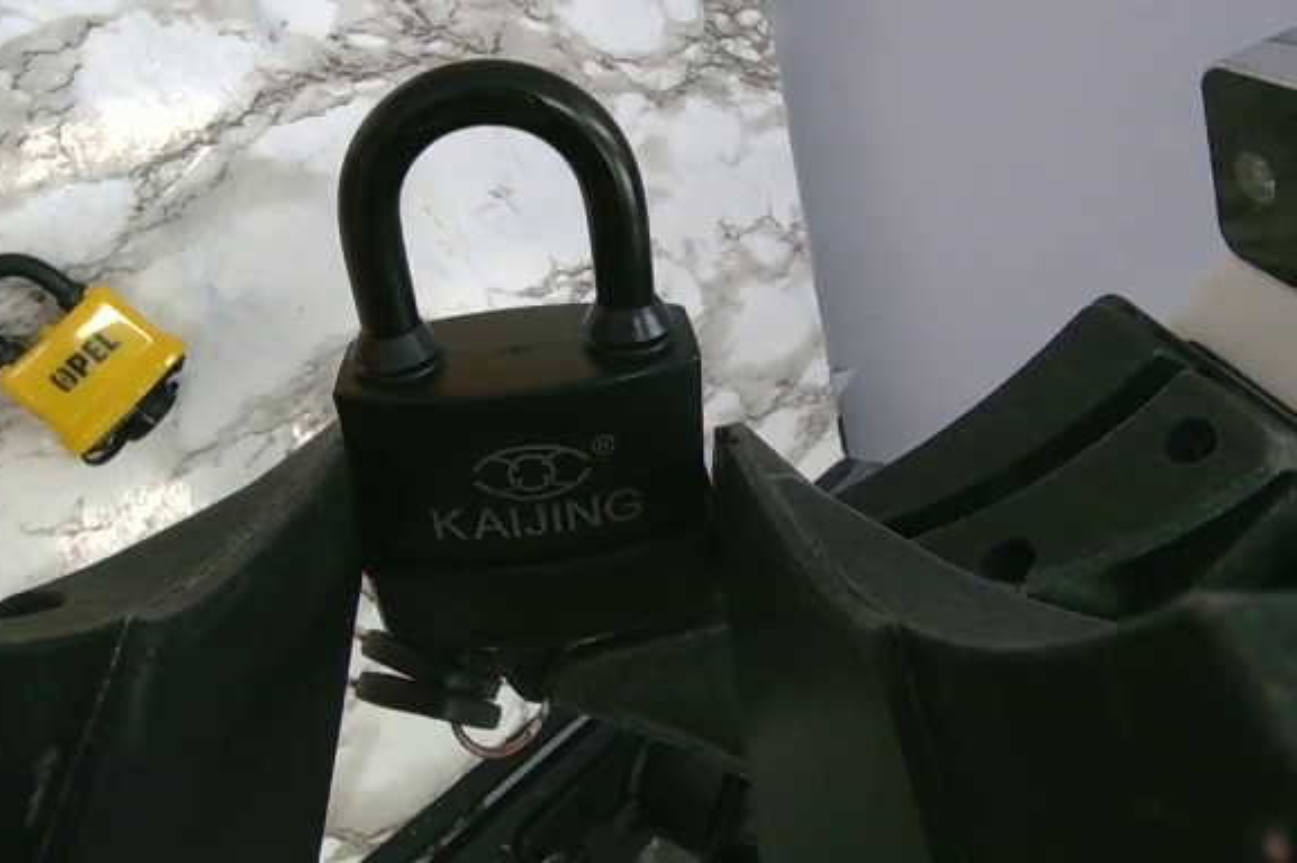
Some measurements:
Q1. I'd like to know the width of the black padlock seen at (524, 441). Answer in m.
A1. 0.050 meters

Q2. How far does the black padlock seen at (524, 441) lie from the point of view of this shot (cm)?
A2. 12.2 centimeters

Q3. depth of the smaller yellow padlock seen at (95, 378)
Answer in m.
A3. 0.278 meters

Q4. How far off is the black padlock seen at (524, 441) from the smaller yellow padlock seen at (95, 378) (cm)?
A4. 21.5 centimeters

